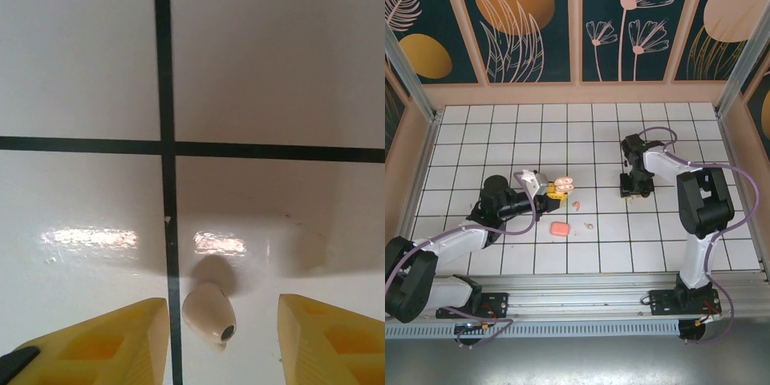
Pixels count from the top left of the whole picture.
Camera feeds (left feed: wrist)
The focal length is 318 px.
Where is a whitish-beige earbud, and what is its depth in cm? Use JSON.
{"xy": [208, 315], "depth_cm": 9.6}
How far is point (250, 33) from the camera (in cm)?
7.4
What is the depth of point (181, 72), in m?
0.078
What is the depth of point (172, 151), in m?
0.087
